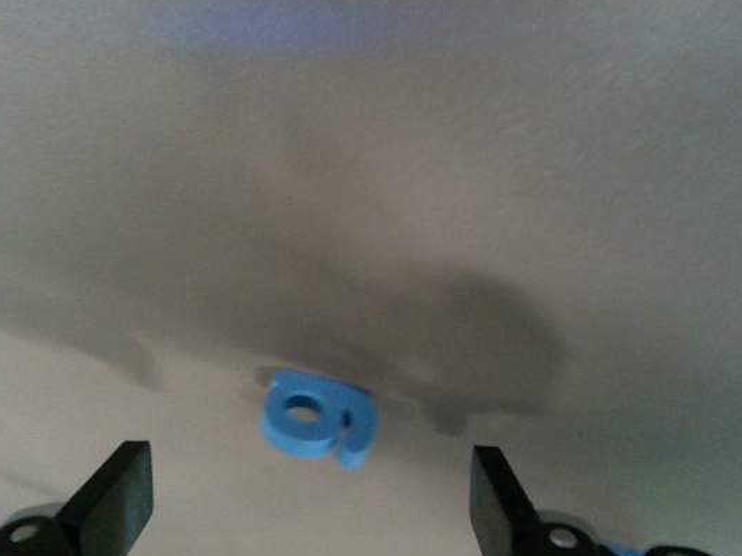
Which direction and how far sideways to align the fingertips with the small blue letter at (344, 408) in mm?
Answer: 10 millimetres to the right
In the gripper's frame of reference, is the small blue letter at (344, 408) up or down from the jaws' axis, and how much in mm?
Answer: 22 millimetres up
